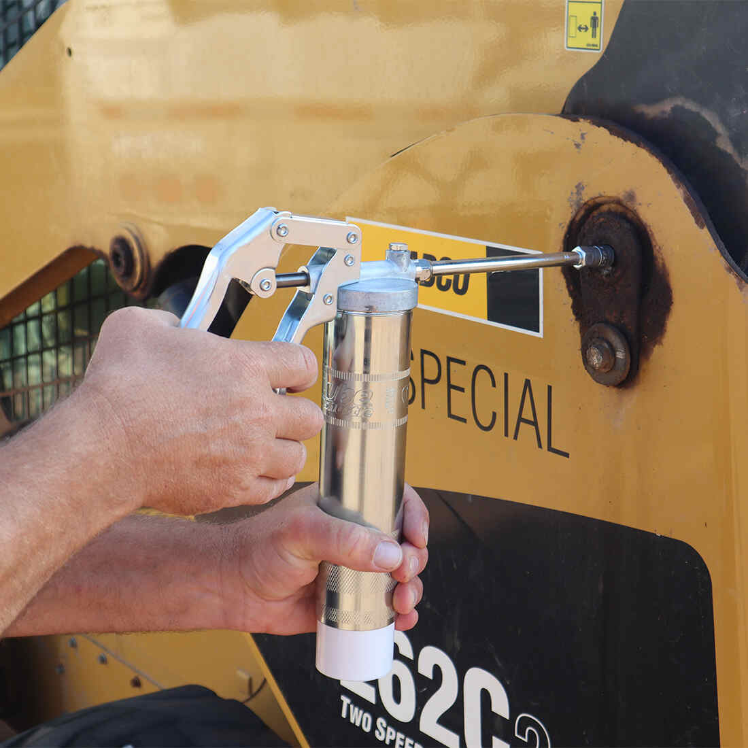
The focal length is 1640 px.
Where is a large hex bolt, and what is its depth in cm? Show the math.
Pixel: (606, 354)
Opposite edges: (597, 324), (615, 384)
Size in the image = sqrt((615 - 597)^2 + (384 - 324)^2) = 63 px
Actual size: about 4.5 cm
Depth = focal length * actual size / size in the image = 1640 * 4.5 / 63 = 117.1 cm
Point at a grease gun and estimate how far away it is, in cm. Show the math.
Pixel: (351, 391)
Opposite edges: (341, 223), (370, 679)
Size in the image = sqrt((370 - 341)^2 + (679 - 223)^2) = 457 px
Actual size: about 30.4 cm
Depth = focal length * actual size / size in the image = 1640 * 30.4 / 457 = 109.1 cm
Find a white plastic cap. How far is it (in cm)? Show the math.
Pixel: (354, 652)
Opposite edges: (317, 652), (392, 652)
Size in the image = 392 - 317 = 75 px
Actual size: about 5.2 cm
Depth = focal length * actual size / size in the image = 1640 * 5.2 / 75 = 113.7 cm
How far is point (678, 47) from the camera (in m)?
1.15
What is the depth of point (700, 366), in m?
1.13
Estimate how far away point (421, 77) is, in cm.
135.5
